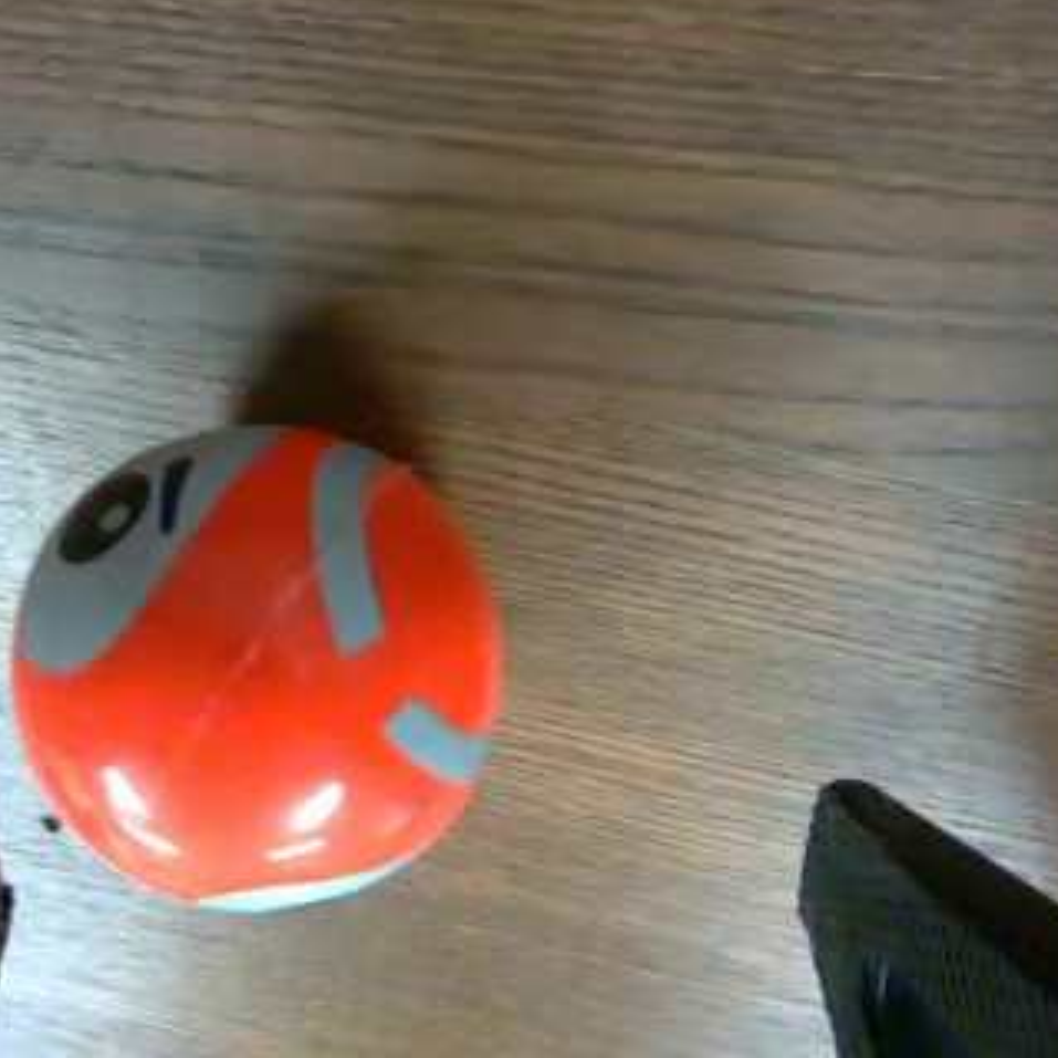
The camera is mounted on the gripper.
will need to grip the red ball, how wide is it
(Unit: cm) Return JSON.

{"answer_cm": 5.6}

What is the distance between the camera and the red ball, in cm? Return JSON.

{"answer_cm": 11.3}

